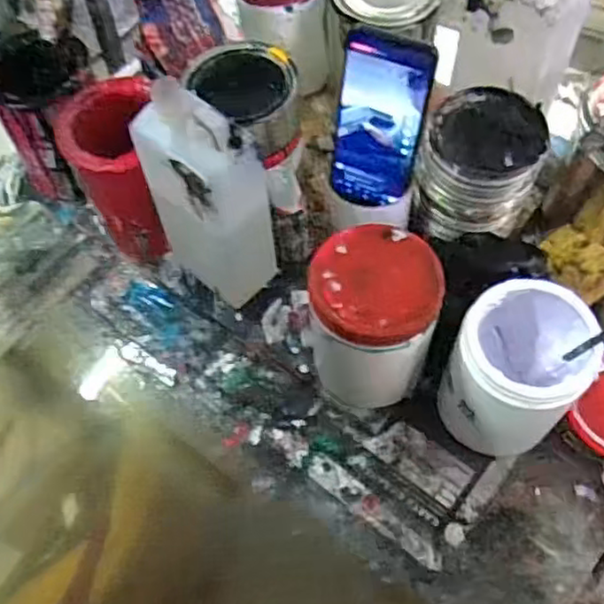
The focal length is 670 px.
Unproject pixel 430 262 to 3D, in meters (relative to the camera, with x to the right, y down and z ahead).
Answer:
(0.098, -0.030, 0.514)

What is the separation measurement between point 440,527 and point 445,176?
301 millimetres

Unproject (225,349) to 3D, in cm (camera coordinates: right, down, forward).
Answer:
(-7.6, 4.7, 66.0)

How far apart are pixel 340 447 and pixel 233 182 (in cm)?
25.7

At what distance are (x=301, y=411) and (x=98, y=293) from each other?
0.828ft

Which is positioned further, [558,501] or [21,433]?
[21,433]

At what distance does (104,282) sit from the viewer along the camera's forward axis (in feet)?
2.329

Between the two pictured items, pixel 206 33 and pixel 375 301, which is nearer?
pixel 375 301

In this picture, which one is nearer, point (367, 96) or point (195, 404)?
point (367, 96)

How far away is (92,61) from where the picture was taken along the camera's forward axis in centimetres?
68.6

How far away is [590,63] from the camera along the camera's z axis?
6.875ft

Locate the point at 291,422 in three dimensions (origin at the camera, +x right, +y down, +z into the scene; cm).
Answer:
(-1.0, 11.3, 62.3)

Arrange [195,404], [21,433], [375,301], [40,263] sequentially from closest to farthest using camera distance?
[40,263] < [375,301] < [195,404] < [21,433]

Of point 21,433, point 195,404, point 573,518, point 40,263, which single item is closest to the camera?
point 40,263

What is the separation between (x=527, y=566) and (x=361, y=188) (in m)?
0.361

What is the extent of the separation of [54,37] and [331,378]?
0.440m

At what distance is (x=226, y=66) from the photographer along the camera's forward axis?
0.679 metres

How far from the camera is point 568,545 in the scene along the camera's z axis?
56.2 centimetres

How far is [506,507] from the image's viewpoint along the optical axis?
577mm

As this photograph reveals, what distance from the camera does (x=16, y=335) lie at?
0.285m

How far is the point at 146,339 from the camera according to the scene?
0.671 metres

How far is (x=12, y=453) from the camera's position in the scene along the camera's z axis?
1.491 m

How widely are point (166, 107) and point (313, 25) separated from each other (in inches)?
10.77
